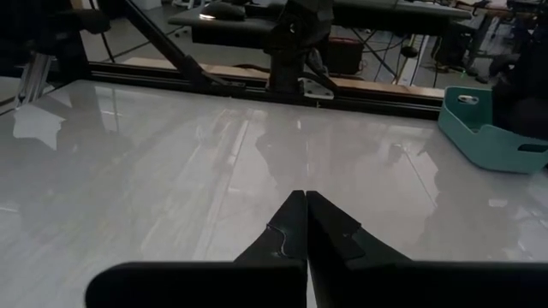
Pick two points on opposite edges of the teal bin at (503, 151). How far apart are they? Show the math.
Actual size ≈ 16.0 cm
Opposite edges: (445, 94), (533, 172)
Size in the image = √((533 - 445)² + (172 - 94)²) = 118 px
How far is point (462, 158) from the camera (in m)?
0.369
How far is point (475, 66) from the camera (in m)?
3.768
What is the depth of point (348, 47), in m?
2.864
